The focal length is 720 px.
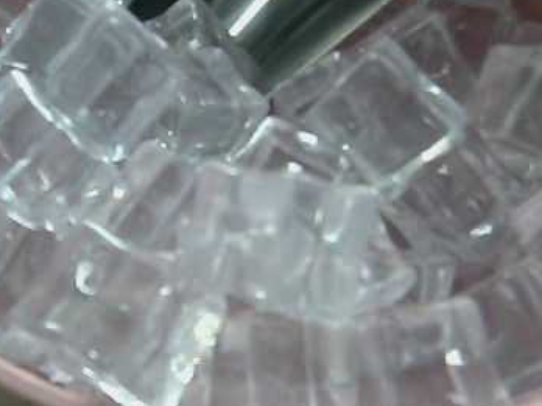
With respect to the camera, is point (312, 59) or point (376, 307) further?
point (312, 59)

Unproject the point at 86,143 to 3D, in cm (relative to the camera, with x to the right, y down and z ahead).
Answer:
(-4.2, -1.3, 16.1)

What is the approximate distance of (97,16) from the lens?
164 millimetres

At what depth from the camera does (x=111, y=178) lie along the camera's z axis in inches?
6.25

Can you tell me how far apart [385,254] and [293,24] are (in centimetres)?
6.3

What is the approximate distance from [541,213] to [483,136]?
27 millimetres

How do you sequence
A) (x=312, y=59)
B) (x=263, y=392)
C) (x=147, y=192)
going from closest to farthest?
(x=263, y=392) → (x=147, y=192) → (x=312, y=59)

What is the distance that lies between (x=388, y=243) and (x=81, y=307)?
6.9 cm

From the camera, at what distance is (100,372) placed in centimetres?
13.3

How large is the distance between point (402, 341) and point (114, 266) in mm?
61

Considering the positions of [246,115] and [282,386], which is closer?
[282,386]

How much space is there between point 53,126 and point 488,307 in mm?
102

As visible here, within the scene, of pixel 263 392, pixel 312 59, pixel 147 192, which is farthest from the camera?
pixel 312 59

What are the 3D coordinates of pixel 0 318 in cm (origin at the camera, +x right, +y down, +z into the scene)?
(-5.4, 2.3, 14.0)

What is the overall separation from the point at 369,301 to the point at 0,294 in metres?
0.077

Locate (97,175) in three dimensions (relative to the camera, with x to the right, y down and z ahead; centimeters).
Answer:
(-3.9, -0.6, 15.8)

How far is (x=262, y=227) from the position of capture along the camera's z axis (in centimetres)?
15.4

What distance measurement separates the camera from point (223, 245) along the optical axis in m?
0.152

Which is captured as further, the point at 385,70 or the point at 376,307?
the point at 385,70

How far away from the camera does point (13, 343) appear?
0.443 feet

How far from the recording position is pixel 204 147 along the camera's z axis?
16.9 cm

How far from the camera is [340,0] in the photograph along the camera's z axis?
7.29 inches

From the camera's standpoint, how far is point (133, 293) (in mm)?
144
